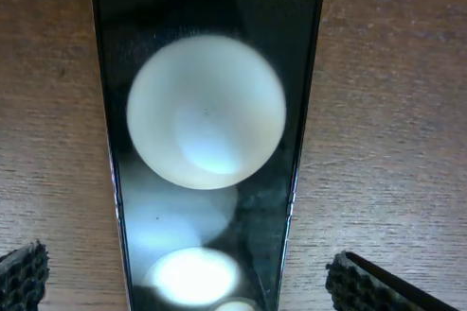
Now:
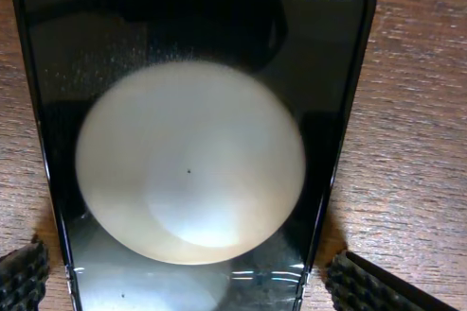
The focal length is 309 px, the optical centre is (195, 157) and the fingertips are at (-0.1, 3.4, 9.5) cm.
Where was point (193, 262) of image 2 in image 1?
[209, 187]
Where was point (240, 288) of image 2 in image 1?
[244, 209]
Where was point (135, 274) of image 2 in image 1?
[167, 199]
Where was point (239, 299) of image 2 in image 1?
[244, 218]
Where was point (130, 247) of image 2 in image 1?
[164, 177]
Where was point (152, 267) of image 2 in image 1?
[179, 193]
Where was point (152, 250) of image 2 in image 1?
[180, 179]
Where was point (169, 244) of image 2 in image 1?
[192, 173]
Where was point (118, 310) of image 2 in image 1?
[154, 231]
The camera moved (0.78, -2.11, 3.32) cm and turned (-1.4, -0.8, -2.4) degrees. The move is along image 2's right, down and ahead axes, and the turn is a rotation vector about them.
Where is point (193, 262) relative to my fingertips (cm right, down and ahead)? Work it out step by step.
Match in image 1: (209, 187)
Lens distortion: small
Without the rotation = (209, 187) rotated by (1.4, 0.8, 2.4) degrees = (212, 180)
Parallax in y = 180 − 262 = -82 px
Pixels from centre = 180 − 157 = 23 px
Depth = (focal length × move down − pixels from centre × move ahead) / parallax = (309 × (-2.11) − 23 × 3.32) / (-82) = (-651.99 − 76.36) / (-82) = -728.35 / (-82) = 8.9 cm
Right of the camera = (x − centre x) × depth / focal length = (193 − 195) × 8.9 / 309 = -0.1 cm
Down from the camera = (y − centre y) × depth / focal length = (262 − 157) × 8.9 / 309 = 3.0 cm
From the fingertips = (right, down, depth) − fingertips = (-0.1, 3.0, 8.9) − (-0.1, 3.4, 9.5) = (0.0, -0.4, -0.6) cm
Would the fingertips close on that exact spot? yes
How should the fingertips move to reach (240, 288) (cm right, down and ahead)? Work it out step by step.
Match in image 1: (244, 209)
Lens distortion: small
Without the rotation = (244, 209) rotated by (1.4, 0.8, 2.4) degrees = (246, 203)
Parallax in y = 203 − 288 = -85 px
Pixels from centre = 203 − 157 = 46 px
Depth = (focal length × move down − pixels from centre × move ahead) / parallax = (309 × (-2.11) − 46 × 3.32) / (-85) = (-651.99 − 152.72) / (-85) = -804.71 / (-85) = 9.5 cm
Right of the camera = (x − centre x) × depth / focal length = (240 − 195) × 9.5 / 309 = 1.4 cm
Down from the camera = (y − centre y) × depth / focal length = (288 − 157) × 9.5 / 309 = 4.0 cm
From the fingertips = (right, down, depth) − fingertips = (1.4, 4.0, 9.5) − (-0.1, 3.4, 9.5) = (1.5, 0.6, 0.0) cm
Would the fingertips close on that exact spot? yes
